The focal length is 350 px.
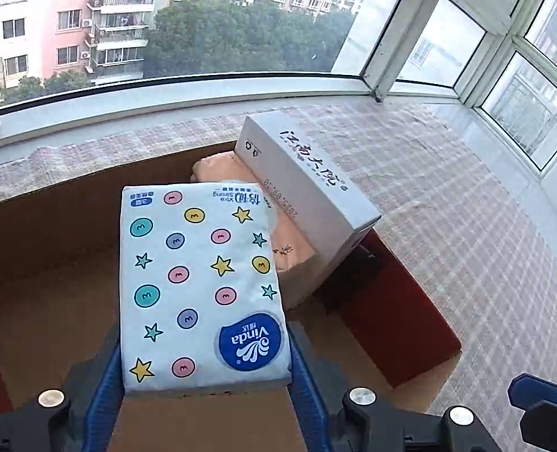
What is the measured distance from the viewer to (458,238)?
1.663 feet

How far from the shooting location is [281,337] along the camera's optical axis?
0.103 m

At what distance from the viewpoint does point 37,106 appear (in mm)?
317

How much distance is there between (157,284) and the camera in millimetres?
102

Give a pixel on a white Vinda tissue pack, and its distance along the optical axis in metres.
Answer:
[199, 283], 0.105 metres

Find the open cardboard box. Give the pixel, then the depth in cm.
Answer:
(41, 296), 21.9 cm

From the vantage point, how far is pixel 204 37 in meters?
0.417

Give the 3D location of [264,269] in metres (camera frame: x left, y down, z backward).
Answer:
(0.004, 0.014, -0.114)

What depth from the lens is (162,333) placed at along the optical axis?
0.094 m

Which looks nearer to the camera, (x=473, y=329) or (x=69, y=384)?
(x=69, y=384)

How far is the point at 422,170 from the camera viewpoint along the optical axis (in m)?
0.596

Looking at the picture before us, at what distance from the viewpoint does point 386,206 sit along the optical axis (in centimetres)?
47.2

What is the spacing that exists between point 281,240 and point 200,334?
14.2cm

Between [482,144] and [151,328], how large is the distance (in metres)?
1.112

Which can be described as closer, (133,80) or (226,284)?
(226,284)

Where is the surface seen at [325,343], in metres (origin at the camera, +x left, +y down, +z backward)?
(-0.044, 0.103, -0.297)

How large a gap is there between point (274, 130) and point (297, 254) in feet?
0.304

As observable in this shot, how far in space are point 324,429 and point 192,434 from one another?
181 millimetres

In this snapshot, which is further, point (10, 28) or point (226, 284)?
point (10, 28)
